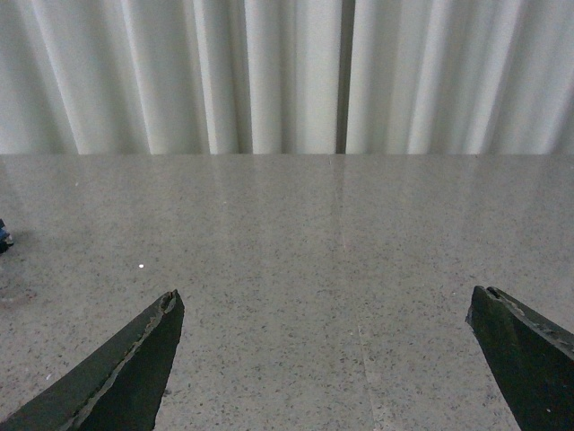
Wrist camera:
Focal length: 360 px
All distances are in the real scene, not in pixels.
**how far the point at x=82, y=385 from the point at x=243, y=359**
about 0.225 m

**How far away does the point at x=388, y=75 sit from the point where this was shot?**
about 0.647 m

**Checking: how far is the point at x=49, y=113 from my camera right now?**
about 0.695 m

